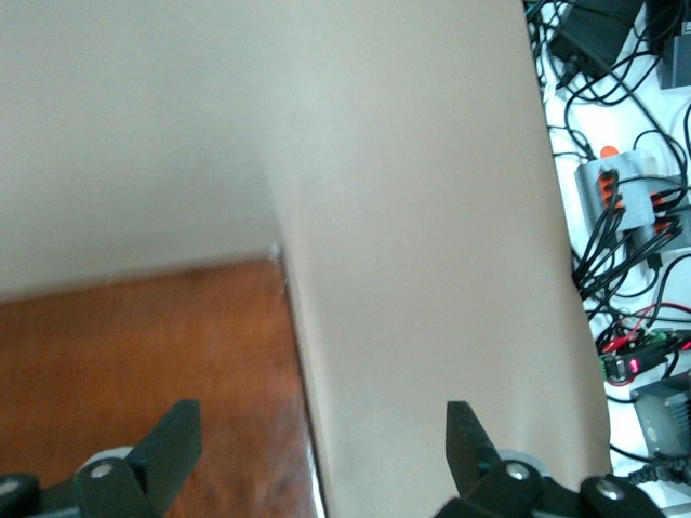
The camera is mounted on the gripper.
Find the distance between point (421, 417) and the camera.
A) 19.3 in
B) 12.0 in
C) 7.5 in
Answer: A)
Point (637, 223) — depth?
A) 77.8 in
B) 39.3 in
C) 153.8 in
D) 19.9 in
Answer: D)
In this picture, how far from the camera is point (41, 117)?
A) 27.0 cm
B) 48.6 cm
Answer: B)
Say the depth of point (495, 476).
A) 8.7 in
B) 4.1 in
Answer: B)
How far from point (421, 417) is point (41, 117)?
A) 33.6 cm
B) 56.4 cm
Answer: B)
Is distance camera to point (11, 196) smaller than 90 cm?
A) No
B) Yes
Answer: B)
